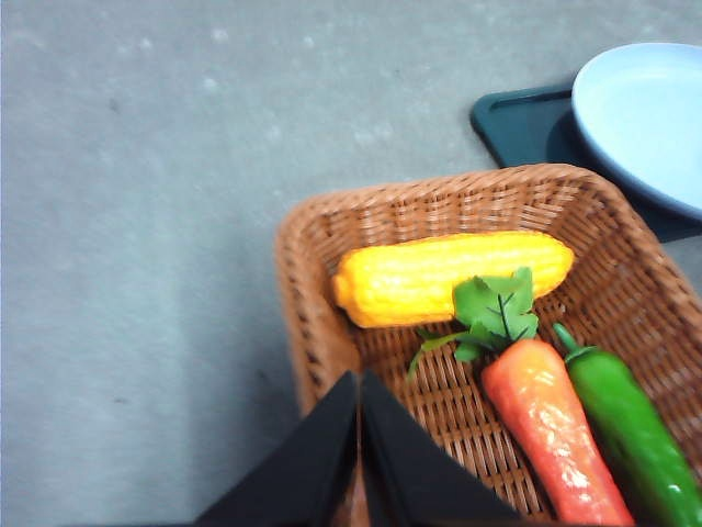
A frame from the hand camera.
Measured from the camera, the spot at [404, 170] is 38.1 cm away.
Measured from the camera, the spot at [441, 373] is 27.4 cm away.
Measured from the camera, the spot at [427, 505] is 7.1 cm away.
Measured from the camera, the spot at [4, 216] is 33.9 cm away.
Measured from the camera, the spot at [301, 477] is 7.8 cm away.
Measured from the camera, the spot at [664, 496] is 21.8 cm away.
